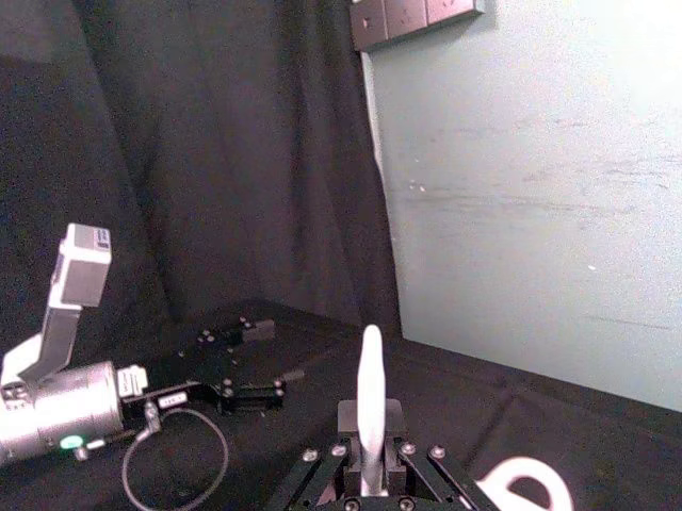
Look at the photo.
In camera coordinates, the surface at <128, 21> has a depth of 27.5 in.
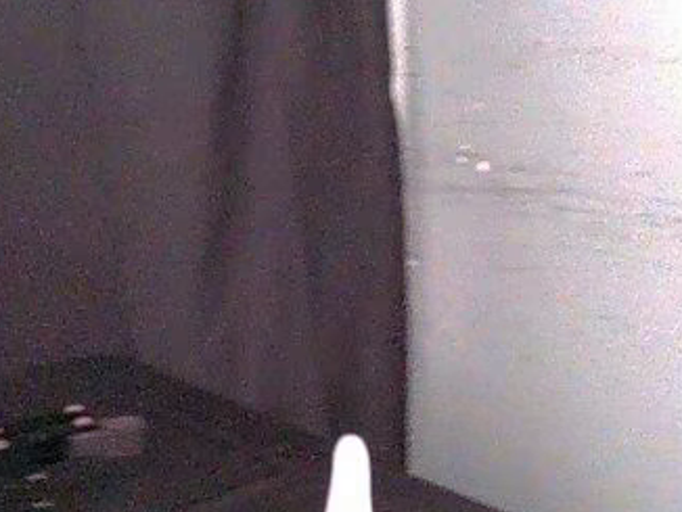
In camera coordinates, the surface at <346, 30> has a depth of 34.0 in.
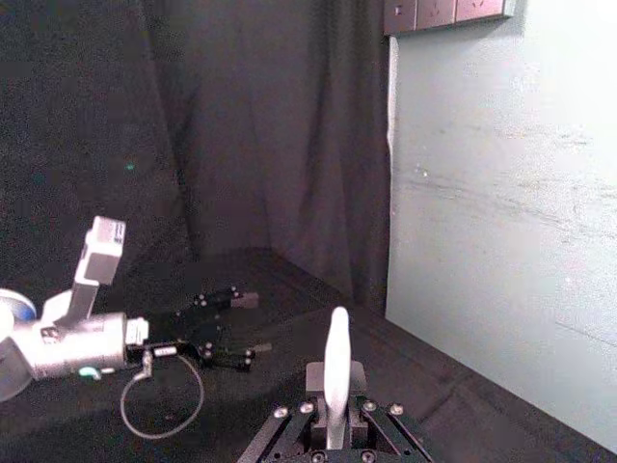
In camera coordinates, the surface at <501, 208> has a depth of 29.6 in.
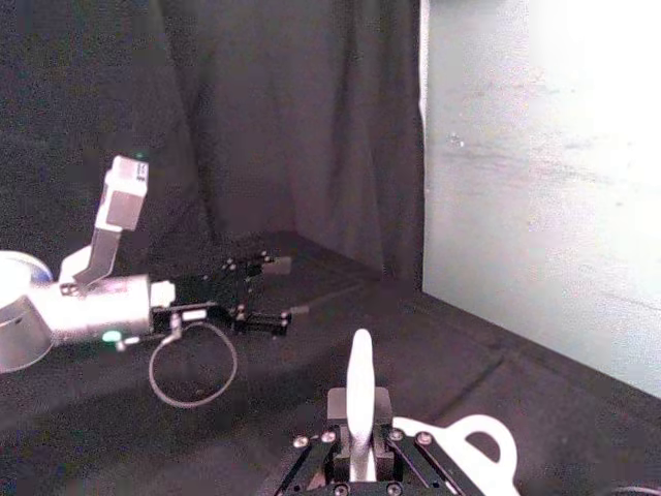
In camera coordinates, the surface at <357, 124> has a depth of 35.7 in.
